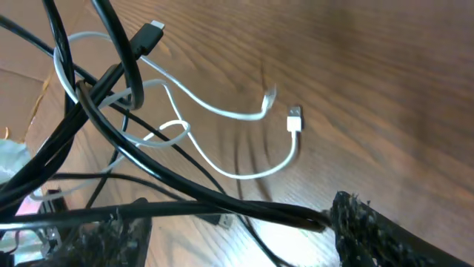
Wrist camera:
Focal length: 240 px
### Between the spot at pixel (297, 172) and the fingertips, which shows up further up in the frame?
the spot at pixel (297, 172)

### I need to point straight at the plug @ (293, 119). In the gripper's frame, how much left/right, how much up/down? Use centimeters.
right 6.1 cm, down 2.2 cm

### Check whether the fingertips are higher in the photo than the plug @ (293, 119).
no

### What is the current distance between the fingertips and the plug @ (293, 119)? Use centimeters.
approx. 17.8 cm

